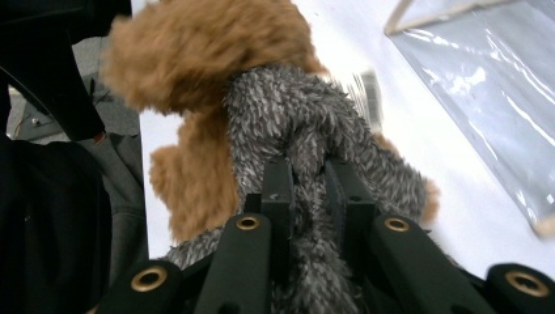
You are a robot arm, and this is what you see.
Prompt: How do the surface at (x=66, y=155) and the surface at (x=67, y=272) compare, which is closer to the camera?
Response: the surface at (x=67, y=272)

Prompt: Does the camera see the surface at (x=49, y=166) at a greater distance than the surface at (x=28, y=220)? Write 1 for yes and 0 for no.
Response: 1

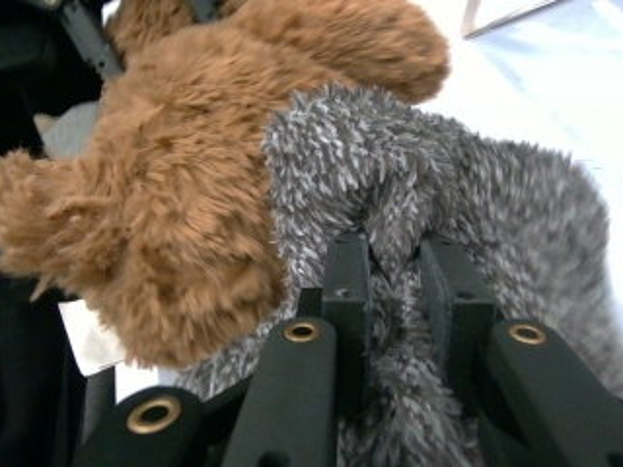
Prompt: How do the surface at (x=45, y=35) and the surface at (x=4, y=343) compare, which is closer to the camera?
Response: the surface at (x=4, y=343)

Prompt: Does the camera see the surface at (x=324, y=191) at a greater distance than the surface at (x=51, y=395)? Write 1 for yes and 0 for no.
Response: 0

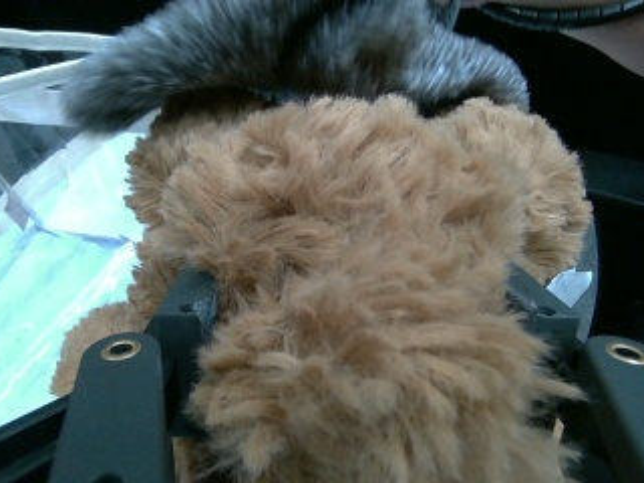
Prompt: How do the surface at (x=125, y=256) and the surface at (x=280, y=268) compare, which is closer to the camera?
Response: the surface at (x=280, y=268)

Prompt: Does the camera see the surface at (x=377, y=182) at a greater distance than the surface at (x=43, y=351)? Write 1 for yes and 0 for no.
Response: 0

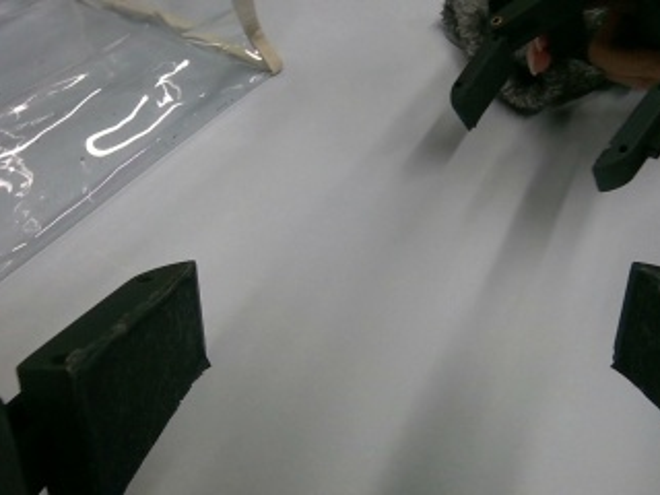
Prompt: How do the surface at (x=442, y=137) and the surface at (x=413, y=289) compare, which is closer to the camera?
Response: the surface at (x=413, y=289)

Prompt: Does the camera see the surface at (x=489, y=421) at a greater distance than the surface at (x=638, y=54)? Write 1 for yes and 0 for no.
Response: 0

